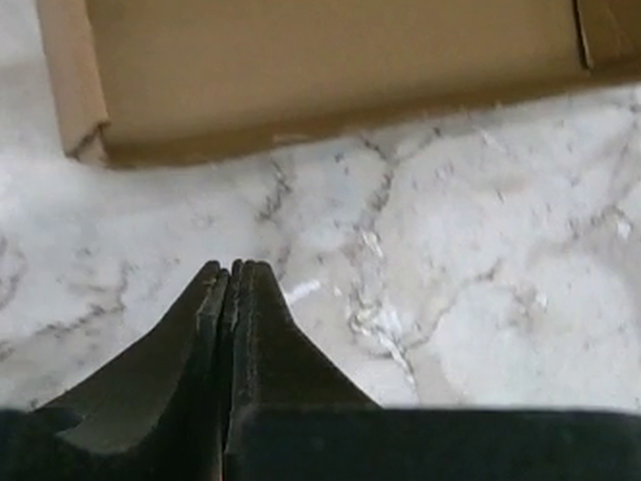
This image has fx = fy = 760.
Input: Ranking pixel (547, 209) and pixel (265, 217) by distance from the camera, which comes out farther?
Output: Pixel (547, 209)
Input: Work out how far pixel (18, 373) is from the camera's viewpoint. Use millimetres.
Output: Around 190 millimetres
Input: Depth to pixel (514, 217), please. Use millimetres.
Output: Around 255 millimetres
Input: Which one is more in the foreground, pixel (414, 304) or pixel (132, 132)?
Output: Pixel (132, 132)
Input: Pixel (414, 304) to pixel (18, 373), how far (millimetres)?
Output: Around 117 millimetres
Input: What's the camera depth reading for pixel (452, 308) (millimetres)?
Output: Around 245 millimetres
